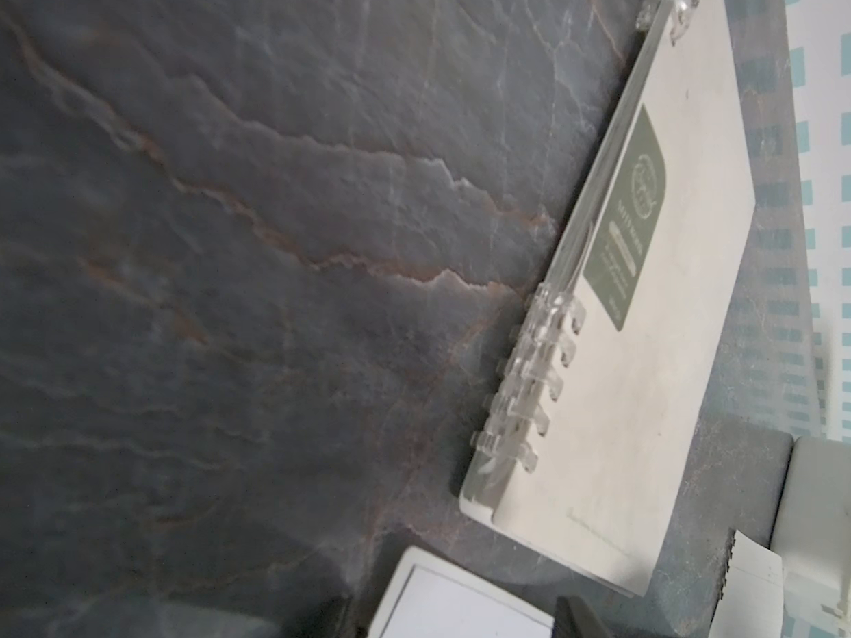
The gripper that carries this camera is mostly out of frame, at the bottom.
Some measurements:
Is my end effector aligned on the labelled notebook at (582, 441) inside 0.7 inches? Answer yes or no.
no
